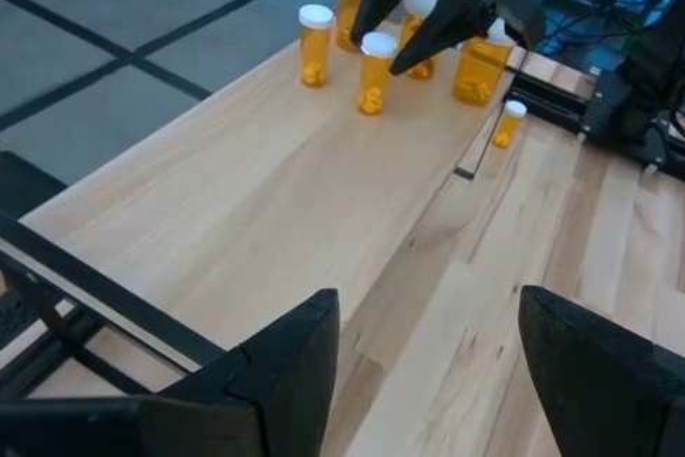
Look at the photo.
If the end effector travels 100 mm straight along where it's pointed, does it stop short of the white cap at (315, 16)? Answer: Yes.
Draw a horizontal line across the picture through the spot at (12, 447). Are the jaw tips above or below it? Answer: In the picture, the jaw tips are above the spot at (12, 447).
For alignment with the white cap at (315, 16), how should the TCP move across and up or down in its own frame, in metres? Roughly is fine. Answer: You'd move 0.07 m to the left and 0.09 m up.
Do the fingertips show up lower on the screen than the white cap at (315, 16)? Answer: Yes.
